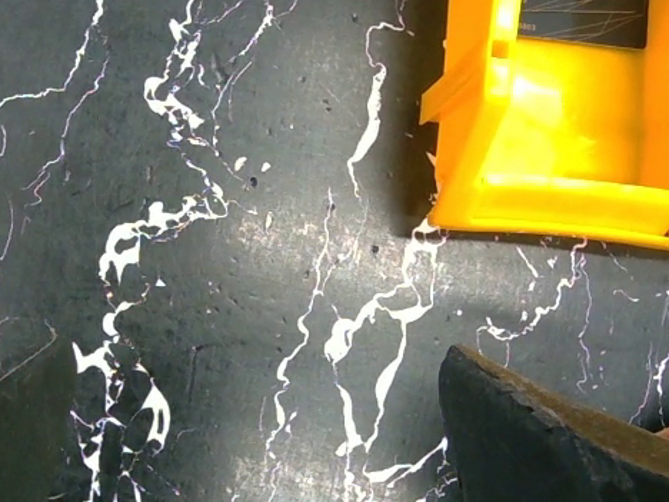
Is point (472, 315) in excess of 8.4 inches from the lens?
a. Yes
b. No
a

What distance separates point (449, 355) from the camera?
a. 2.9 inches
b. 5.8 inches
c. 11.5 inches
b

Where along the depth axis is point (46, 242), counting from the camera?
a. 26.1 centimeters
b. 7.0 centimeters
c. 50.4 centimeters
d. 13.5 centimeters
a

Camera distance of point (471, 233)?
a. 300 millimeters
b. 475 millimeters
a

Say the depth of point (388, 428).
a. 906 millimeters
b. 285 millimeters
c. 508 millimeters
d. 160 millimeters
b

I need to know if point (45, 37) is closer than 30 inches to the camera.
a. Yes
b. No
a

